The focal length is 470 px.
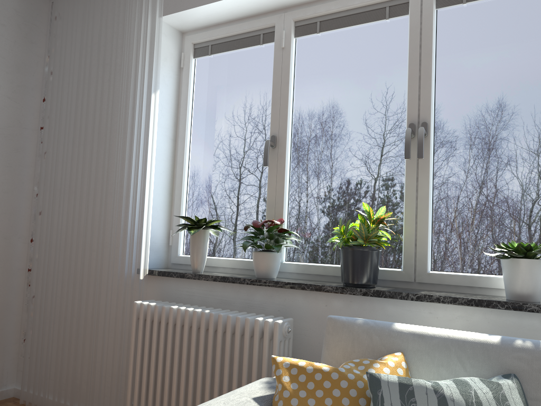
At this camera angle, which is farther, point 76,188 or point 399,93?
point 76,188

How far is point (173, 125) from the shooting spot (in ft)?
9.69

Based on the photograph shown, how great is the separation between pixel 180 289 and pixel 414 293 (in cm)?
126

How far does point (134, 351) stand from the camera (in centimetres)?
240

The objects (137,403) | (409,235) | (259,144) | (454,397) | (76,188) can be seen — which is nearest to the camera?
(454,397)

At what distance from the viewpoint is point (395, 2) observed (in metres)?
2.35

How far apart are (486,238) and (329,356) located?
35.7 inches

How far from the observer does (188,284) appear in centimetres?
254

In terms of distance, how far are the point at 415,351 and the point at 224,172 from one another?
1.61 metres

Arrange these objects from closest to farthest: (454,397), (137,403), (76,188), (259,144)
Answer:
(454,397)
(137,403)
(259,144)
(76,188)

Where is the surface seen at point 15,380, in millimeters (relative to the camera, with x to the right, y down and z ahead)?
(-1745, 1161, 3206)

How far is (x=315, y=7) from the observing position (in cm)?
255

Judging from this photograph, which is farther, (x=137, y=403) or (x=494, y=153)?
(x=137, y=403)

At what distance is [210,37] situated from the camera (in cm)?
290

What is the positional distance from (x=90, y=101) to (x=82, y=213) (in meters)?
0.71

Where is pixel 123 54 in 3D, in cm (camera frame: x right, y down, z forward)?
(-89, -95, 283)

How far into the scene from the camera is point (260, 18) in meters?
2.72

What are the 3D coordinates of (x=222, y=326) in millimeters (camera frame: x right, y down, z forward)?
(-221, 530, 2145)

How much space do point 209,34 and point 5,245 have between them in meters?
1.94

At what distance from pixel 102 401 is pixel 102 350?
287 mm

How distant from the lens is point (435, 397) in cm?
128

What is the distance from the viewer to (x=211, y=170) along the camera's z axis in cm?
286

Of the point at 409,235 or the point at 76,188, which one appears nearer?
the point at 409,235
